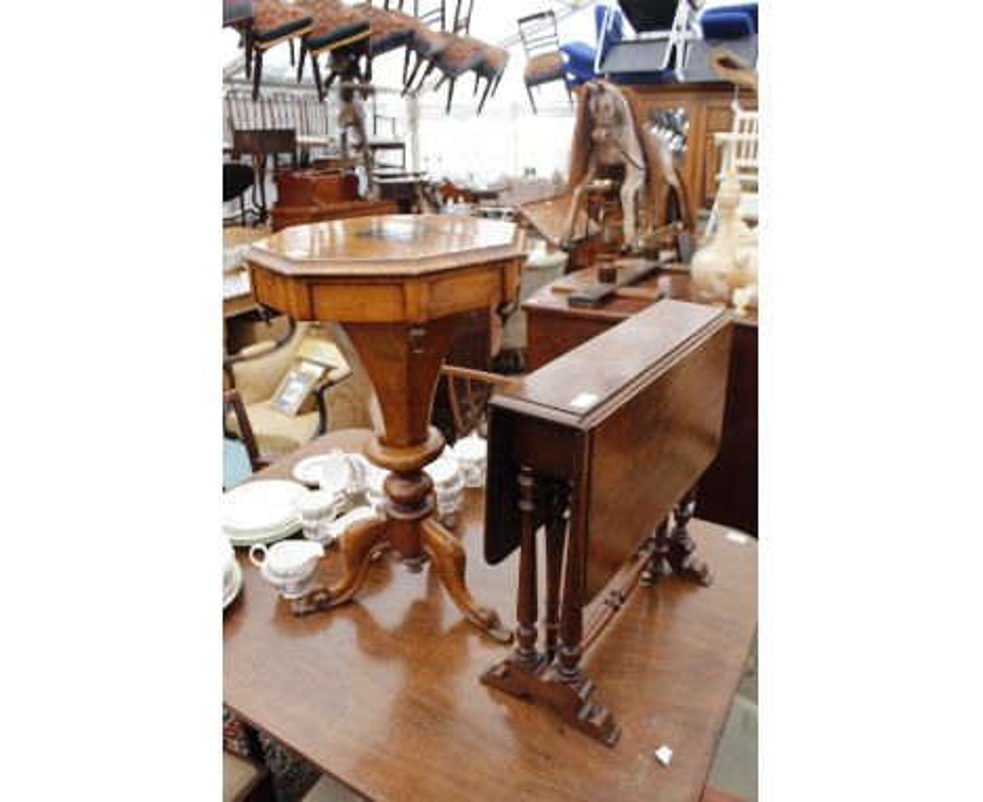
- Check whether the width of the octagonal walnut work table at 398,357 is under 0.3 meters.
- no
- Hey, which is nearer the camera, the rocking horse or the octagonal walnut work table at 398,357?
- The octagonal walnut work table is closer to the camera.
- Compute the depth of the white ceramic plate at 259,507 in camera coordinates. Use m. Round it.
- Close to 2.2 meters.
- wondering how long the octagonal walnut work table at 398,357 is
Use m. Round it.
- Estimated 0.7 meters.
